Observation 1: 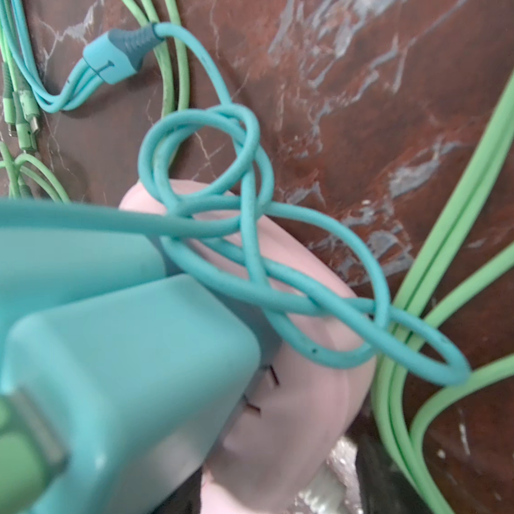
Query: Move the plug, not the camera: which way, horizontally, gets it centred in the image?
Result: right
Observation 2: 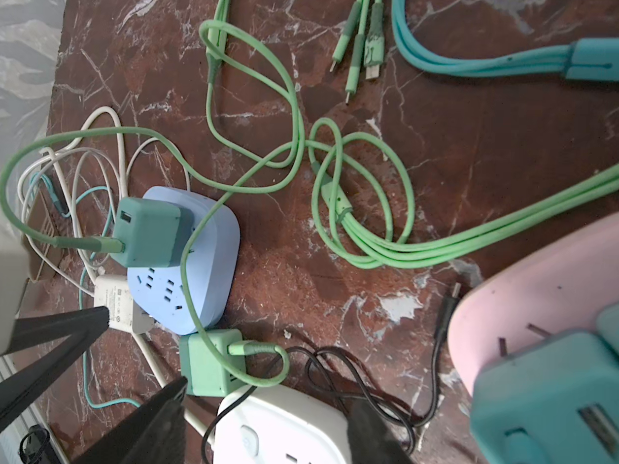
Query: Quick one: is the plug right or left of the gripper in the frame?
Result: left
